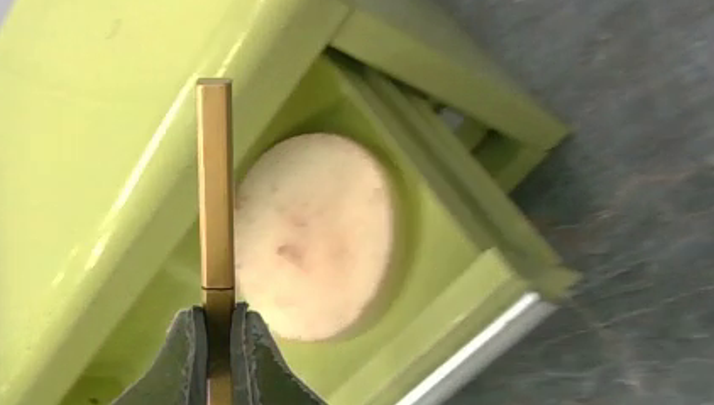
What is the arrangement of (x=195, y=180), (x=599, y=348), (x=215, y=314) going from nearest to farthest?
1. (x=215, y=314)
2. (x=195, y=180)
3. (x=599, y=348)

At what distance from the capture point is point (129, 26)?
26.1 cm

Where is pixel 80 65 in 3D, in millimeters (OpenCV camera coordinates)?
(-109, -54, 278)

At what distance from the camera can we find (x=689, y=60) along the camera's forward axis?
1.062 feet

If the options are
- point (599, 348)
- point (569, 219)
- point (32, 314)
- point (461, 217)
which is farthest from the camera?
point (569, 219)

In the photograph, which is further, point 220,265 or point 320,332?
point 320,332

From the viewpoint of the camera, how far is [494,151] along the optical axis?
345mm

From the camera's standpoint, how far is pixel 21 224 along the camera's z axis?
0.29m

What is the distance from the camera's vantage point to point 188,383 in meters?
0.10

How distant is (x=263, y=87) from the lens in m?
0.25

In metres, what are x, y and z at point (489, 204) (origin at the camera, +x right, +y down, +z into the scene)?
(0.041, 0.001, 0.244)

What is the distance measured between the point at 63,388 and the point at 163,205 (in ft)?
0.36

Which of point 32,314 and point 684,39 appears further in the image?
point 684,39

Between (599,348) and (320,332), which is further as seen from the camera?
(599,348)

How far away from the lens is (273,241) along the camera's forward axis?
0.32 metres

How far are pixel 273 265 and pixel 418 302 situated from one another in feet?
0.23

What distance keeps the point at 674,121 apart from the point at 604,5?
6.6cm

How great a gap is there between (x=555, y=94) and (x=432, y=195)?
0.512ft

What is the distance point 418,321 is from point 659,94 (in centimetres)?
17.2

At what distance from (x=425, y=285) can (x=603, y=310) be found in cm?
8.4

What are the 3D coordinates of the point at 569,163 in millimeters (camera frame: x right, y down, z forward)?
(92, -17, 346)

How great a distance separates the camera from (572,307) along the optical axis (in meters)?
0.33

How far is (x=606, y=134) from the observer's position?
0.34 metres
